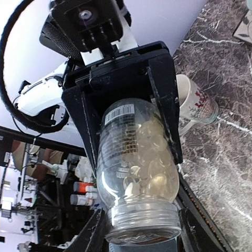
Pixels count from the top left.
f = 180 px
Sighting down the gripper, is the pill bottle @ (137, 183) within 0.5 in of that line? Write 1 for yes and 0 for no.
0
